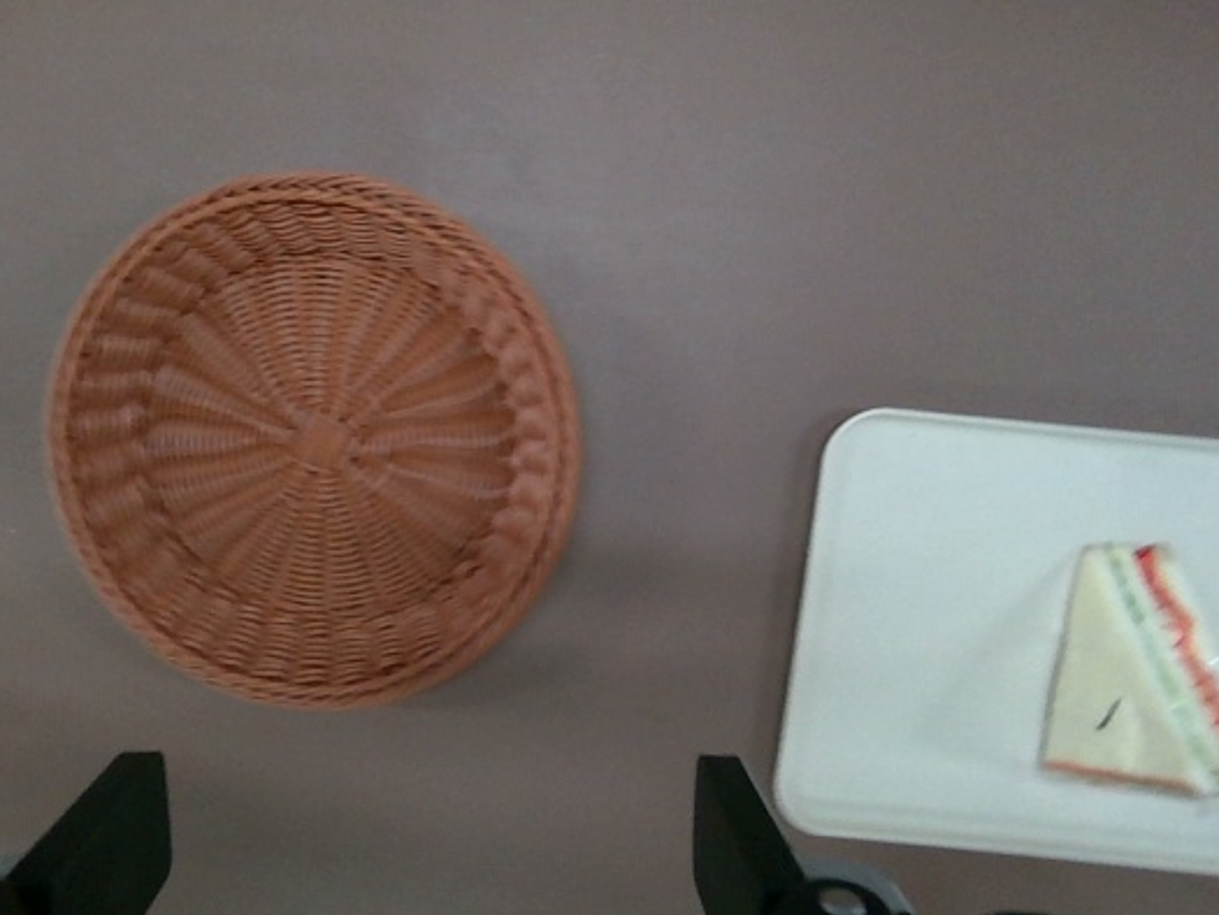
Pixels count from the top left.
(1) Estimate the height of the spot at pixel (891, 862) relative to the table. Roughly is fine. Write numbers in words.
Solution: Zero inches.
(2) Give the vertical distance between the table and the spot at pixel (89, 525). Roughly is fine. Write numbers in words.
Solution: Two inches.
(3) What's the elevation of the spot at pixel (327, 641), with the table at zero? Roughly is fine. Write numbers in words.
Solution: One inch.
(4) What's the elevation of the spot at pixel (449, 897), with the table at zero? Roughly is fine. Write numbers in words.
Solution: Zero inches.
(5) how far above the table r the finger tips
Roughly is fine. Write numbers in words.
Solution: Fifteen inches.
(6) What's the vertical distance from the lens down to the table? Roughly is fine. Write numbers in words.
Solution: Twenty-one inches.
